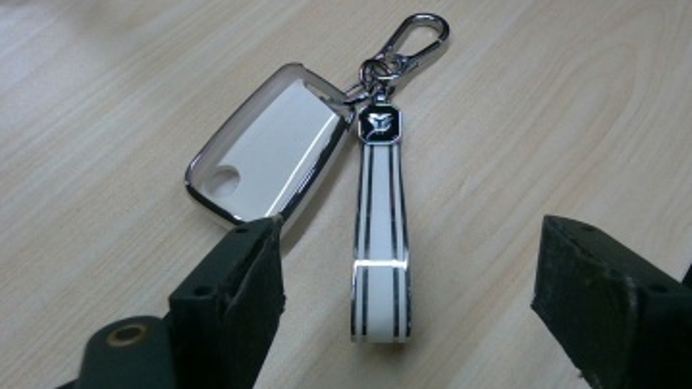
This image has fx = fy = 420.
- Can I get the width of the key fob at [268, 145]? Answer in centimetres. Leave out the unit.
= 3.9
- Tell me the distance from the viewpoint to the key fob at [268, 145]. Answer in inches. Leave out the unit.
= 5.8
